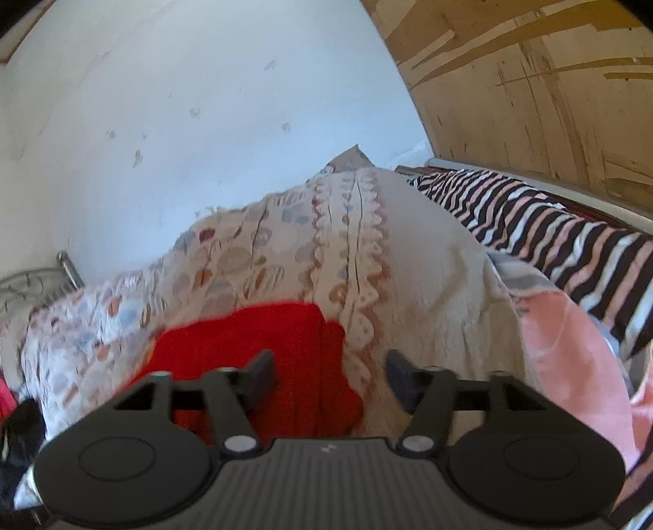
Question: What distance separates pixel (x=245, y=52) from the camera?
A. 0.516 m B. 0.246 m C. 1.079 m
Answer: C

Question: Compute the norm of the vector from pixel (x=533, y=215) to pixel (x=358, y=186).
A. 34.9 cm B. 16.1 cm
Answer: A

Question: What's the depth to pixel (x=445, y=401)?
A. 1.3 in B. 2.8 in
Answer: B

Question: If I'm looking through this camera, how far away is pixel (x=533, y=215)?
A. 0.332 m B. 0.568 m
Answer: A

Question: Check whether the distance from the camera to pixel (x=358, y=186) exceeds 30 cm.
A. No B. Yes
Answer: B

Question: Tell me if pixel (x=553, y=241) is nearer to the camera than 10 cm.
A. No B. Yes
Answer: A

